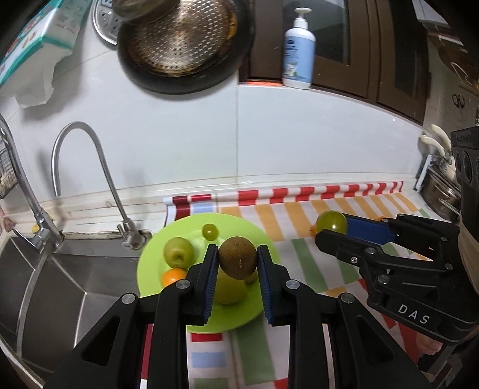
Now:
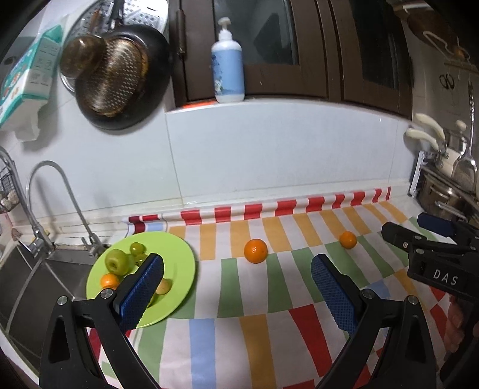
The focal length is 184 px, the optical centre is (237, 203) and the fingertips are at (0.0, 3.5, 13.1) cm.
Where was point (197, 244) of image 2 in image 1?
[261, 226]
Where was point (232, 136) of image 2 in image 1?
[297, 120]
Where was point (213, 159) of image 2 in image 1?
[277, 140]
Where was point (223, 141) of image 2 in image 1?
[288, 124]
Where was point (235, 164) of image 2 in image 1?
[294, 147]
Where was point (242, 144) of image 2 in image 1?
[304, 130]
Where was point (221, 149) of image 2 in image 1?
[285, 131]
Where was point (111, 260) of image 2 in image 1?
[175, 252]
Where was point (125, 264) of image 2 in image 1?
[192, 253]
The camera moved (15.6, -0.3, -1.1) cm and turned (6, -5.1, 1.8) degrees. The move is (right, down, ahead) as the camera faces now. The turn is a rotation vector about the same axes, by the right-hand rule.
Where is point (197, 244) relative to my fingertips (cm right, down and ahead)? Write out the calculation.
Same point in image 1: (261, 226)
Lens distortion: small
Without the rotation = (261, 226) rotated by (-6, 5.1, -1.8) degrees = (280, 245)
Parallax in x = 280 - 197 = 83 px
Pixels from centre = 280 - 237 = 43 px
Depth = (focal length · move right - pixels from centre · move ahead) / parallax = (184 · 15.6 - 43 · (-1.1)) / 83 = (2870.4 - (-47.3)) / 83 = 2917.7 / 83 = 35.2 cm
Right of the camera ≈ -7.9 cm
Down from the camera ≈ 8.2 cm
From the fingertips = (right, down, depth) - fingertips = (-7.9, 8.2, 35.2) - (0.0, 3.5, 13.1) = (-7.9, 4.7, 22.1) cm
Between the fingers? no
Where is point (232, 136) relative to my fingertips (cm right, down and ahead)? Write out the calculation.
Same point in image 1: (297, 120)
Lens distortion: too large to triangulate
Depth by eye ≈ 34.0 cm
Right of the camera ≈ -1.0 cm
Down from the camera ≈ -13.0 cm
From the fingertips = (right, down, depth) - fingertips = (-1.0, -13.0, 34.0) - (0.0, 3.5, 13.1) = (-1.0, -16.5, 20.9) cm
Between the fingers? no
